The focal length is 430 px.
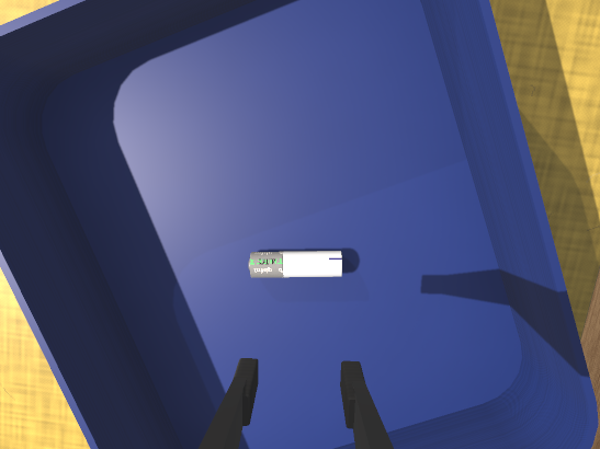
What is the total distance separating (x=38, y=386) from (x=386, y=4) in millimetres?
299

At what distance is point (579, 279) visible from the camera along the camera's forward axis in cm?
24.5

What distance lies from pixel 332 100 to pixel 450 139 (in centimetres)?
6.6

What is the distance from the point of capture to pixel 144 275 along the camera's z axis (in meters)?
0.25

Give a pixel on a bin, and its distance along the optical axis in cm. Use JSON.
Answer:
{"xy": [279, 148], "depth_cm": 23.7}

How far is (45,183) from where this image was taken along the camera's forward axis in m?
0.23

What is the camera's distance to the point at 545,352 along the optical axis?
0.21m

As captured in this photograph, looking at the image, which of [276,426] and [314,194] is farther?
[276,426]

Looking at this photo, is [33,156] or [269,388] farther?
[269,388]

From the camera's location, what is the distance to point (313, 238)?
0.801 ft

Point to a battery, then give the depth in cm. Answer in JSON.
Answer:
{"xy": [295, 264], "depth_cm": 23.2}

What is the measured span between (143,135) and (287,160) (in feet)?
0.26

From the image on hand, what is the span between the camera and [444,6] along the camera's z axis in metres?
0.20

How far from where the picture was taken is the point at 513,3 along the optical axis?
0.22 m

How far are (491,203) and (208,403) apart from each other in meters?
0.20

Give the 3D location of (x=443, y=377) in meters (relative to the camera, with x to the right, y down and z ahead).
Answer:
(0.085, 0.091, 0.254)

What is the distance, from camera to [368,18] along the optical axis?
0.739ft

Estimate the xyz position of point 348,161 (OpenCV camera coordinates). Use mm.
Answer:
(26, -34, 237)
